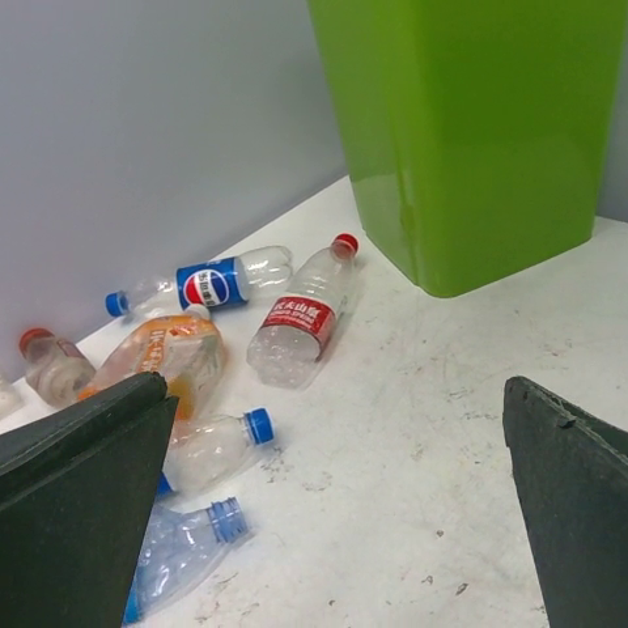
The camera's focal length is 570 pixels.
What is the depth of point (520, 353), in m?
0.559
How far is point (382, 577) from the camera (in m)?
0.409
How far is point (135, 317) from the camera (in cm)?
71.7
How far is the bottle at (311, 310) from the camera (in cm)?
60.9
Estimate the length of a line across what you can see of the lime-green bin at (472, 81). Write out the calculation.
True size ≈ 29.3 cm
Edges: (344, 148), (605, 148)
Size in pixels = 605 − 344 = 261 px
